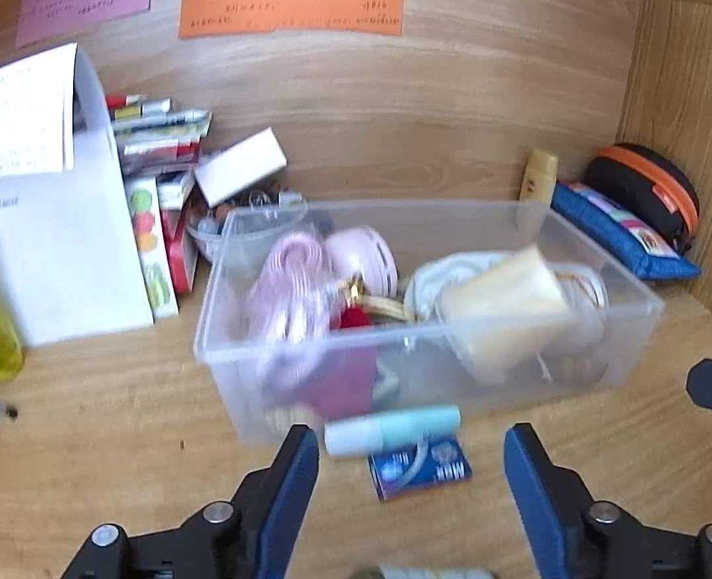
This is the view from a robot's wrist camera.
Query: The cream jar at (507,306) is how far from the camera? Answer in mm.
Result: Close to 201 millimetres.
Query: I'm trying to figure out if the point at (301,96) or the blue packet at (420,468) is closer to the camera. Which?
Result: Pretty sure it's the blue packet at (420,468).
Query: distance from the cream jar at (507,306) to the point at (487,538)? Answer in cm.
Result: That's roughly 11.8 centimetres.
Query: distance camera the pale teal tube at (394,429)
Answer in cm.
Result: Roughly 19.5 centimetres from the viewpoint.
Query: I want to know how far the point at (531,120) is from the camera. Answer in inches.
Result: Somewhere near 16.5 inches.
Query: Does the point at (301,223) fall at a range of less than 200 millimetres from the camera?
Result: No
